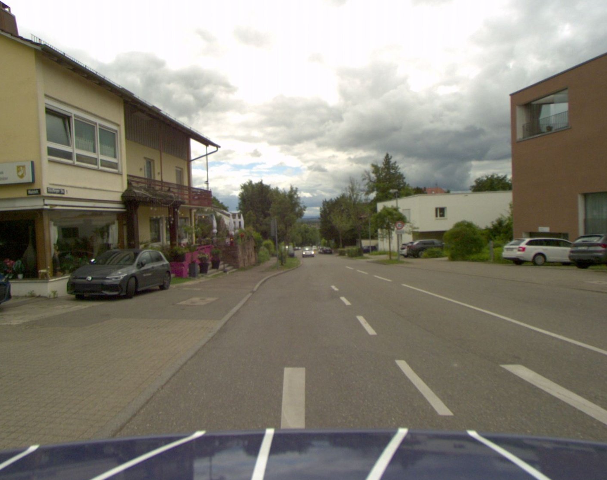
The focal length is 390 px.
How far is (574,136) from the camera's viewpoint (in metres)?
24.1

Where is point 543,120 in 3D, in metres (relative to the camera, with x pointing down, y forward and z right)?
(-7.64, 26.52, 15.15)

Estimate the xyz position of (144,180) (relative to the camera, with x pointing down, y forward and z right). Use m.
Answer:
(-2.56, 16.35, -6.94)

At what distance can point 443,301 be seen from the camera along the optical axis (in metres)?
10.7

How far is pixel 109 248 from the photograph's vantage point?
1599cm

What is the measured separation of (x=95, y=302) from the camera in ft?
36.5

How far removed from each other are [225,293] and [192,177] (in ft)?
46.1

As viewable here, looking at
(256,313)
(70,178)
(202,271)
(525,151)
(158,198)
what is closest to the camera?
(256,313)

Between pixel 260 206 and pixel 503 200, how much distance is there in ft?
126

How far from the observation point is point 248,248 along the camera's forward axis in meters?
30.7

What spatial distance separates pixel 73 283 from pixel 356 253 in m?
38.2

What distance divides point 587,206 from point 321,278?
651 inches

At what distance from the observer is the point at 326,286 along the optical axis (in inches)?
595

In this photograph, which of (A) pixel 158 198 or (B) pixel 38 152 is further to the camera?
(A) pixel 158 198

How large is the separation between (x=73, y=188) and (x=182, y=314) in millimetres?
6219

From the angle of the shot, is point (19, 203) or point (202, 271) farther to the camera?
point (202, 271)

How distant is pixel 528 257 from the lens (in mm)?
21038

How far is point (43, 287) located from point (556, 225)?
27402mm

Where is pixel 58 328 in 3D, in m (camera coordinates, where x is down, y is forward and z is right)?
(1.79, 7.62, -5.03)

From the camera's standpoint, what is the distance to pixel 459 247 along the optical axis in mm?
29045

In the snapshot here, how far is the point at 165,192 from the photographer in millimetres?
20909

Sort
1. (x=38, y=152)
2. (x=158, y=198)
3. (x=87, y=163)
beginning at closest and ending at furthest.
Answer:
(x=38, y=152) → (x=87, y=163) → (x=158, y=198)
